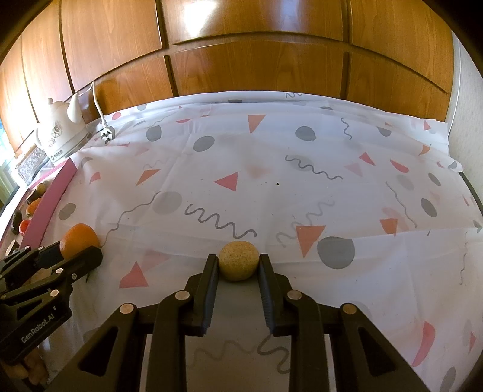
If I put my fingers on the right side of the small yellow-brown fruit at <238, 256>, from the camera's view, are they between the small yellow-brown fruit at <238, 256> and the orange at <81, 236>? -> no
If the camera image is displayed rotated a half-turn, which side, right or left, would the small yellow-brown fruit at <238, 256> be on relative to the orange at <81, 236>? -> left
